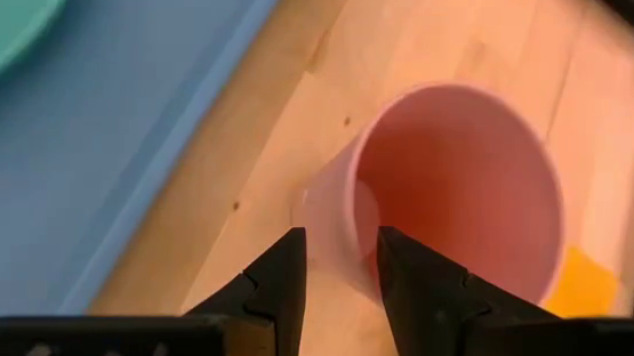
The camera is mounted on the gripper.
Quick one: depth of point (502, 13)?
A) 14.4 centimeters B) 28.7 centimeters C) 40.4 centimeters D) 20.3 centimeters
B)
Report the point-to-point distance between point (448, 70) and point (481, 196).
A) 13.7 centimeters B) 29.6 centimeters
A)
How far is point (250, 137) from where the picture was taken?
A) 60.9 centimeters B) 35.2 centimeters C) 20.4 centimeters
C)
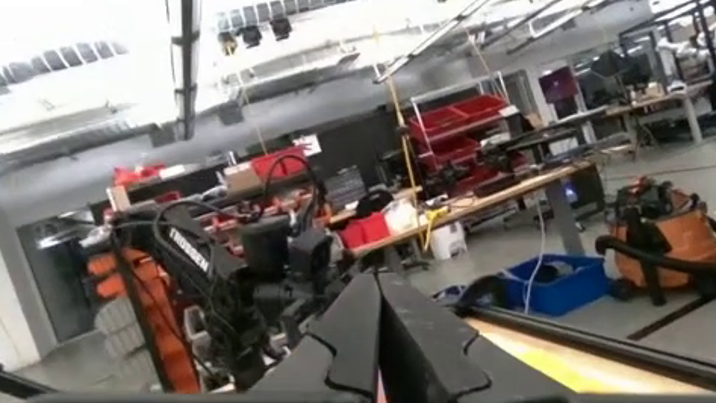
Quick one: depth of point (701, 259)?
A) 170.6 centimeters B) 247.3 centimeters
B)
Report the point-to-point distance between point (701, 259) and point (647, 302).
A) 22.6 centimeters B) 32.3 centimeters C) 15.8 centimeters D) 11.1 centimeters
B)
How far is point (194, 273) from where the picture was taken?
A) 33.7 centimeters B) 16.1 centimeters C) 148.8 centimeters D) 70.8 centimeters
D)
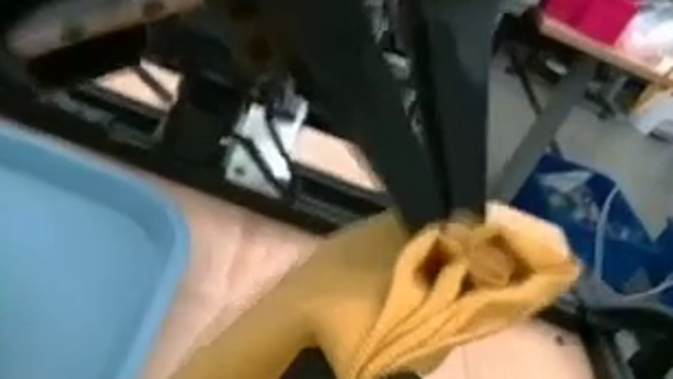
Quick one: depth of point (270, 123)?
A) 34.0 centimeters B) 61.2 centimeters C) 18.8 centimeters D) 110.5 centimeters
B)
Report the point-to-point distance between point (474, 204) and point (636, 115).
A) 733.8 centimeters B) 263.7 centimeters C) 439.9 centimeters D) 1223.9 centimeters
C)
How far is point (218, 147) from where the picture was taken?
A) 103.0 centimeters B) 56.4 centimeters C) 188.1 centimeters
B)
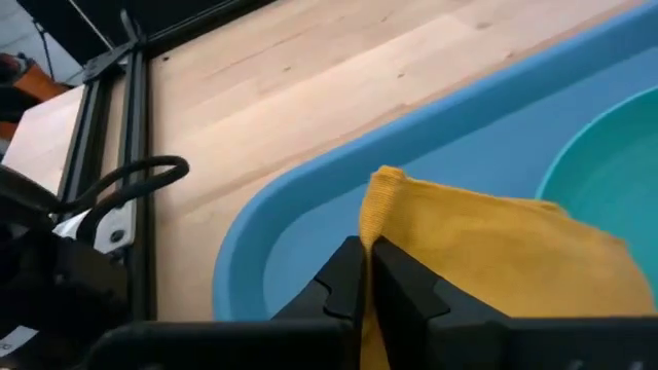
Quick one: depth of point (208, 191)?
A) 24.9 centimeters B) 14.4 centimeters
A)
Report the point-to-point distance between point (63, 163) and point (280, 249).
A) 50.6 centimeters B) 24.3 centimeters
B)
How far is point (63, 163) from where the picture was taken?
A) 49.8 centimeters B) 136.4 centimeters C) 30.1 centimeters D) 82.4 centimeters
C)
